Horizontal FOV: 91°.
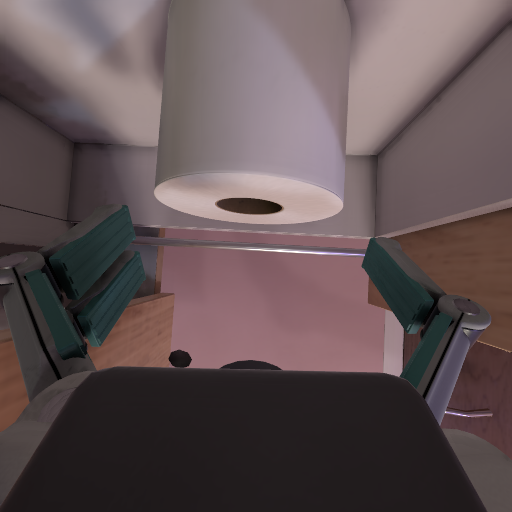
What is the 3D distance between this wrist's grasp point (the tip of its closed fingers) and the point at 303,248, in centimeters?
15.8

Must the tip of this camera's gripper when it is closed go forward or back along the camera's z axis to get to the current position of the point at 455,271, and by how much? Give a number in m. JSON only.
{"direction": "forward", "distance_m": 0.039}

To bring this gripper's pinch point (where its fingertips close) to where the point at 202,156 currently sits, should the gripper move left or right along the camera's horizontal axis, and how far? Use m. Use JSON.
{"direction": "left", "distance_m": 0.020}

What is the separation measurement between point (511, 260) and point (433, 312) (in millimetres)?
85

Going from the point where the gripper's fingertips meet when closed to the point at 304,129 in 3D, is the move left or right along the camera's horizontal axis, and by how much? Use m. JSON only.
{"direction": "right", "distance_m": 0.022}

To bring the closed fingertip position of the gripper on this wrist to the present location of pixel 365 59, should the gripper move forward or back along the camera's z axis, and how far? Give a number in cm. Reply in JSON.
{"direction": "forward", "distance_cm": 2.4}

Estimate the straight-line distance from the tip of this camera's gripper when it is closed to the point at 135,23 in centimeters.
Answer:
14.5

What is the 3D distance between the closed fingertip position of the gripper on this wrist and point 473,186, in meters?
0.135

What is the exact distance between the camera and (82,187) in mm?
292

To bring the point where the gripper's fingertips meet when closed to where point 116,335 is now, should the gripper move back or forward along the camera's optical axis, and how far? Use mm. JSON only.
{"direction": "forward", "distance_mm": 66}

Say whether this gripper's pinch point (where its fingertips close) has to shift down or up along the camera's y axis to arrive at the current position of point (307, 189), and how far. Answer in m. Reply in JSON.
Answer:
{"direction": "up", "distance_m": 0.026}

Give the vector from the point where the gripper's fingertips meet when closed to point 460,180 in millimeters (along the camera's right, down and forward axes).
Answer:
(130, -43, 24)

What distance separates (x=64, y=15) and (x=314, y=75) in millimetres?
148

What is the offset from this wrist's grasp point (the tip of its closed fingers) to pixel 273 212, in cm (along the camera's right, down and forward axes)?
(1.4, -2.5, 3.4)

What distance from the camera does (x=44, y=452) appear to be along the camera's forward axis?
0.67 inches

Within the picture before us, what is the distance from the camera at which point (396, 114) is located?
8.18 inches

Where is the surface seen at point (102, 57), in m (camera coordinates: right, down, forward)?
(-0.103, -0.134, 0.168)

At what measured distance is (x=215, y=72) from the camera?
0.104 meters

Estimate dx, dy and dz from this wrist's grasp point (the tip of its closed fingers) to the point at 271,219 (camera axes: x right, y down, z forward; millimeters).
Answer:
(13, -23, 54)

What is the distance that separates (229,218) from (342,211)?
0.148 metres
